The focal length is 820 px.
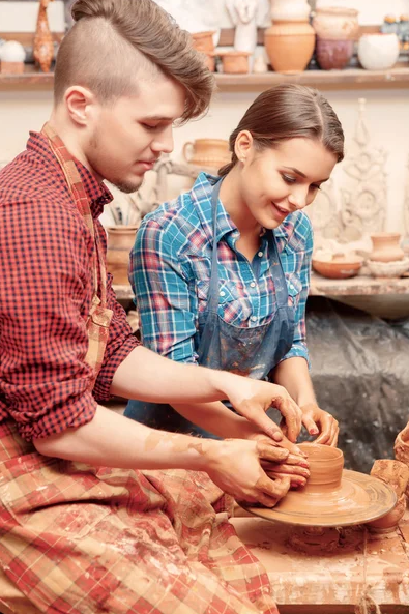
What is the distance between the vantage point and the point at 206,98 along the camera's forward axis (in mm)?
2341

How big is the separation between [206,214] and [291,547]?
1.22 metres

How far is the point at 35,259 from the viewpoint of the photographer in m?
1.89

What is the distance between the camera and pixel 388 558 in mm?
2426

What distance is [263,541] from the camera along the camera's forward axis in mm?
2559

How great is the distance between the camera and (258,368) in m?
3.27

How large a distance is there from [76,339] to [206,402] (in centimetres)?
75

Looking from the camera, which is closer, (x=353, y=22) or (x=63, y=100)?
(x=63, y=100)

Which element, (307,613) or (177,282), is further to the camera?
(177,282)

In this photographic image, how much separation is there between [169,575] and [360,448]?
292cm

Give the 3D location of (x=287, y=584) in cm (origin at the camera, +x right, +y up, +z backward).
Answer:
(23, -79, -232)

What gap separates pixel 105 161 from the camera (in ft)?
7.23

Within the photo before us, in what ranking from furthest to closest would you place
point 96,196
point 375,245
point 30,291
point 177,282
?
point 375,245, point 177,282, point 96,196, point 30,291

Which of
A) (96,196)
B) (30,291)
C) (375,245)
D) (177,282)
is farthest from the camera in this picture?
(375,245)

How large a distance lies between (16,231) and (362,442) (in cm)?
334

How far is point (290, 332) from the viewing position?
10.7 ft

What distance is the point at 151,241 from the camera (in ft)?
9.66

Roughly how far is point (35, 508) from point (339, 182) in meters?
4.93

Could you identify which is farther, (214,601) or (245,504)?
(245,504)

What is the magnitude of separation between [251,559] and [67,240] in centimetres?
104

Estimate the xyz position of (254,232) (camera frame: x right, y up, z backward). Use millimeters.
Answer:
(192, 288, -3162)

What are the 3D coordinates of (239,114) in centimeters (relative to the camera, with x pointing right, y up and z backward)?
(27, 150, -639)

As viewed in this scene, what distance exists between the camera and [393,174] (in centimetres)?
653
